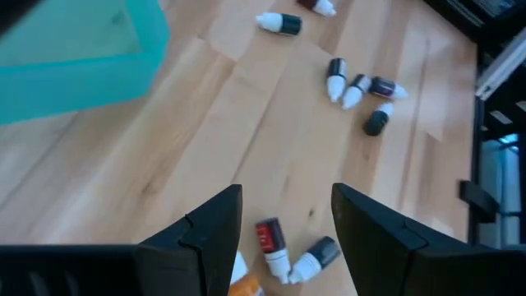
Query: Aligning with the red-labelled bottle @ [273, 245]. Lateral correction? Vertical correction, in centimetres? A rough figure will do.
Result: 0 to the left / 8 down
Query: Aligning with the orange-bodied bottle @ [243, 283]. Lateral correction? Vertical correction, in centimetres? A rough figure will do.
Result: 2 to the left / 8 down
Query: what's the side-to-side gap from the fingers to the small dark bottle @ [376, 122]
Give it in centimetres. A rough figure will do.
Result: 11 to the right
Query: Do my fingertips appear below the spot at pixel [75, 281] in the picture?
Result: no
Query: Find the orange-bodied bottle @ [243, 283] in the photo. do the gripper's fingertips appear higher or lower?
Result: higher
